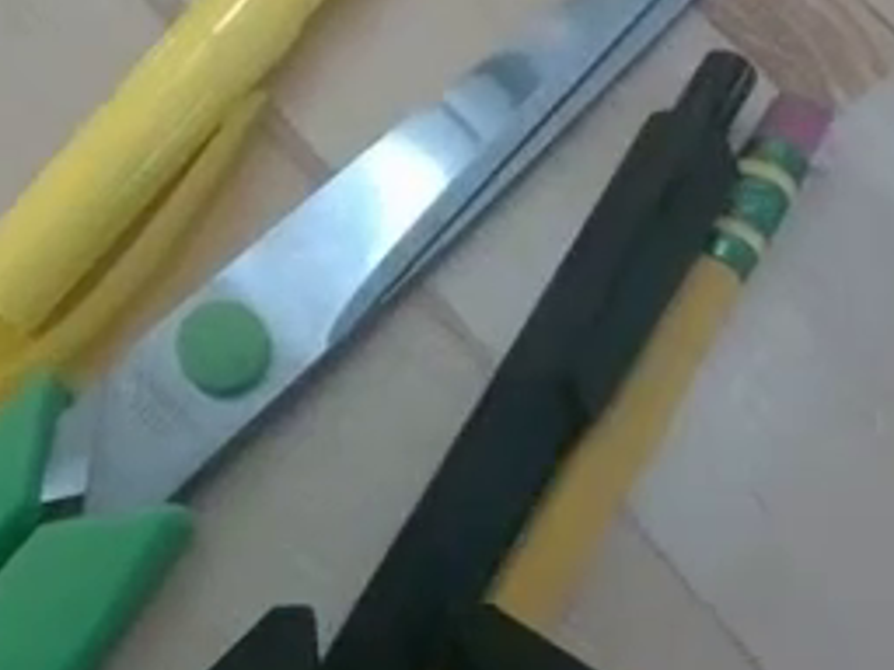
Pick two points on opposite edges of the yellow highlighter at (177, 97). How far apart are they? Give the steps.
Actual size ≈ 1.5 cm
Endpoints: (140, 64), (240, 152)
Size in the image = √((240 - 140)² + (152 - 64)²) = 133 px
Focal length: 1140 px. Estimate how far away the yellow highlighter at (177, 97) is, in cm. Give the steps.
Distance from the camera = focal length · actual size / size in the image = 1140 · 1.5 / 133 = 12.9 cm
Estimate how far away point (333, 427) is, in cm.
12.7
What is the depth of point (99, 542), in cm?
12.0
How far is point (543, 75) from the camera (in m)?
0.130
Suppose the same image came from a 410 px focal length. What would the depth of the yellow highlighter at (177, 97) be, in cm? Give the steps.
Distance from the camera = focal length · actual size / size in the image = 410 · 1.5 / 133 = 4.6 cm
